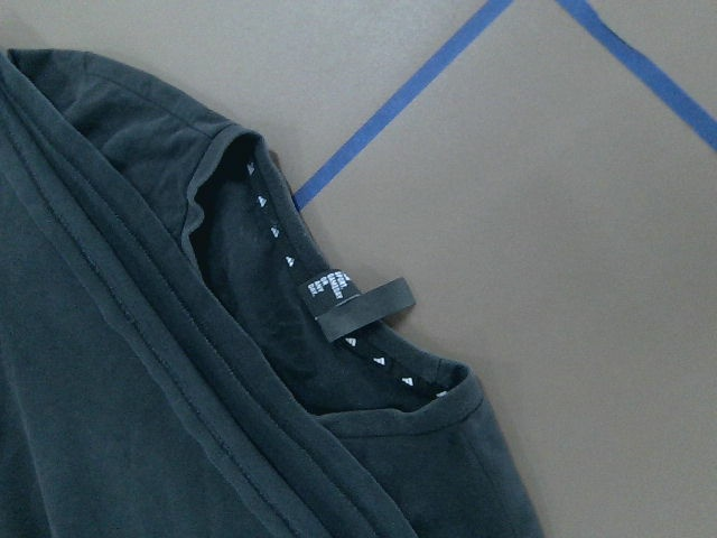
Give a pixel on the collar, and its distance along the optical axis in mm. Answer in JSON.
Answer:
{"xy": [279, 240], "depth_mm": 297}

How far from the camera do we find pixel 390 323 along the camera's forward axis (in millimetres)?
286

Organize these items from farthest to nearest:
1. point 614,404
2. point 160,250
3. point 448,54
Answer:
point 160,250
point 448,54
point 614,404

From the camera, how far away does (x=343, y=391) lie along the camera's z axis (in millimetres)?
292

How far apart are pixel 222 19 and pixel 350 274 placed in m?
0.18

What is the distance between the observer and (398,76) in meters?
0.29

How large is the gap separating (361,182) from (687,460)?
216 mm

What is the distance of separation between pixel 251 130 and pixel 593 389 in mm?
227

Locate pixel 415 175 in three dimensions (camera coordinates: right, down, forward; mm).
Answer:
(30, -51, 285)

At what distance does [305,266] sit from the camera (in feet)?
0.96

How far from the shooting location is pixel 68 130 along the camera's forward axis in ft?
1.04

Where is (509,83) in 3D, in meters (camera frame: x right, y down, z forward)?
(0.078, -0.096, 0.271)

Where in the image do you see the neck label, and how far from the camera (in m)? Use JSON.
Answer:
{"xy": [361, 305], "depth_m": 0.284}

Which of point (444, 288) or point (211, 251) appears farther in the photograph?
point (211, 251)

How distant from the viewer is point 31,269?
0.32 m

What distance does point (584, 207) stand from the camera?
261 mm

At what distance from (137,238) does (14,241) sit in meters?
0.09

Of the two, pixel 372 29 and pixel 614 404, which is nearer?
pixel 614 404

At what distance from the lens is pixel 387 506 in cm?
27.8
